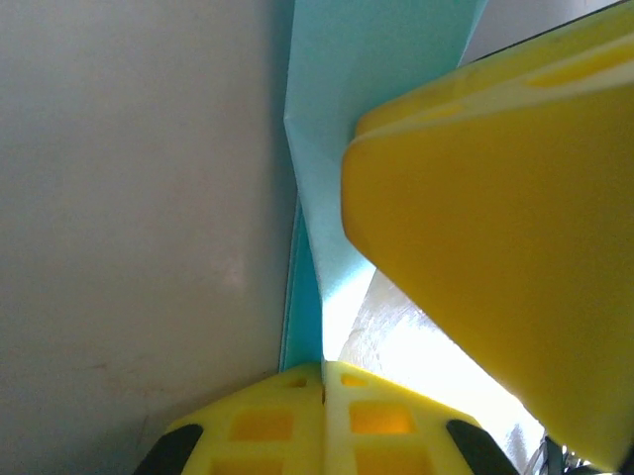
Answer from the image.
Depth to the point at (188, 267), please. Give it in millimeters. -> The distance from the camera to the point at (188, 267) is 67 mm.
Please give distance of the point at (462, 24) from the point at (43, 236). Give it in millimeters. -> Straight-line distance, the point at (462, 24) to the point at (43, 236): 91 mm.
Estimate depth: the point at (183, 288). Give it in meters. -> The z-distance from the camera to the point at (183, 288) is 0.068 m.
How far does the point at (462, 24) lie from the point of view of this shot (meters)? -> The range from the camera to the point at (462, 24) is 0.086 m.
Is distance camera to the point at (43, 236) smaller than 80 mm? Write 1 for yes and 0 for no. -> 1
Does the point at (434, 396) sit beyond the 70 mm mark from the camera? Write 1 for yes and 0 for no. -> 1
